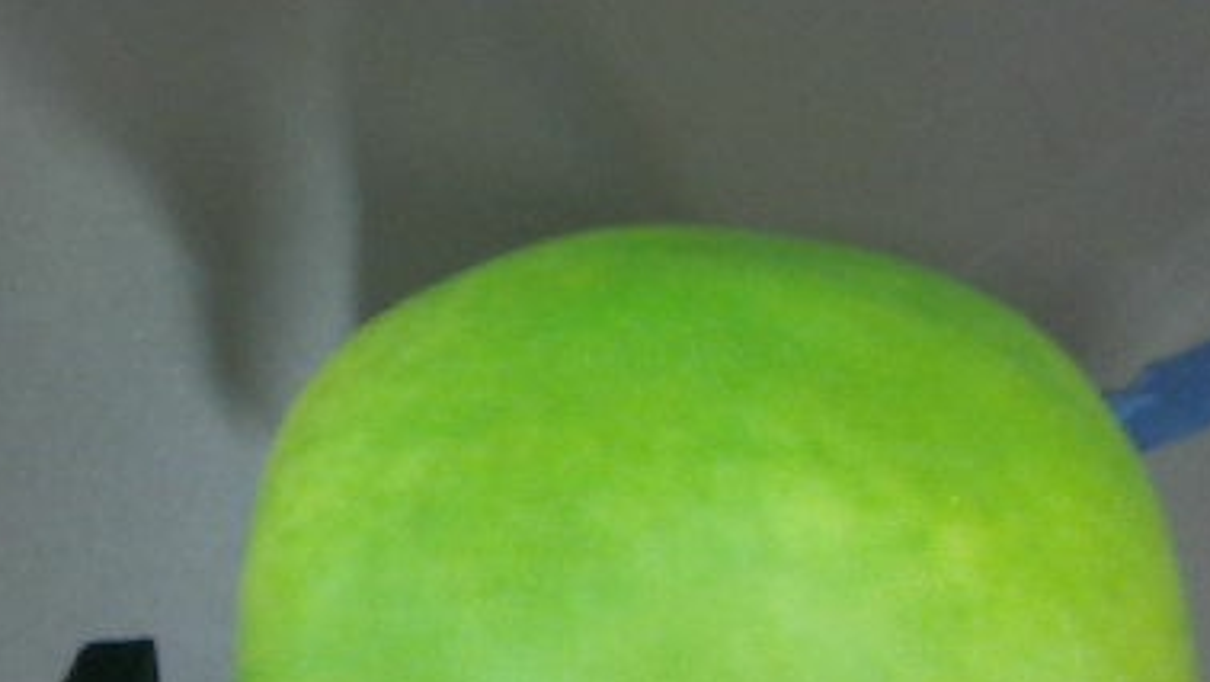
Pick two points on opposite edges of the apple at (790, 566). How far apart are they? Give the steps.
Physical size ≈ 9.4 cm
Edge pixels: (248, 566), (1176, 566)
Size in pixels = 1176 - 248 = 928 px
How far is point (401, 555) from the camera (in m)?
0.14
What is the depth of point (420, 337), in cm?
14.8
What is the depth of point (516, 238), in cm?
15.7
